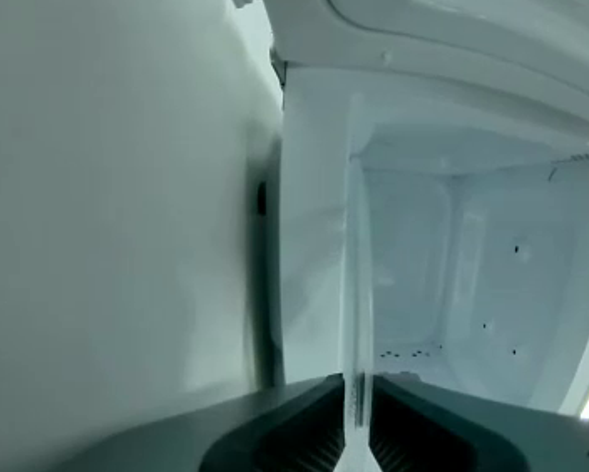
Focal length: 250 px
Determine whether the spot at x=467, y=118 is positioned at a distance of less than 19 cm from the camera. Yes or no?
yes

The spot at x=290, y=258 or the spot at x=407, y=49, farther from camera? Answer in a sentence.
I'd go with the spot at x=290, y=258.

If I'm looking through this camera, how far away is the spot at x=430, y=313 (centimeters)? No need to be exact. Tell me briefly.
Around 35 cm.

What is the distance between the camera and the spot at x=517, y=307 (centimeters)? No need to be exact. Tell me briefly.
19 cm from the camera.

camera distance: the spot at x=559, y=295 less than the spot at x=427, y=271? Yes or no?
yes

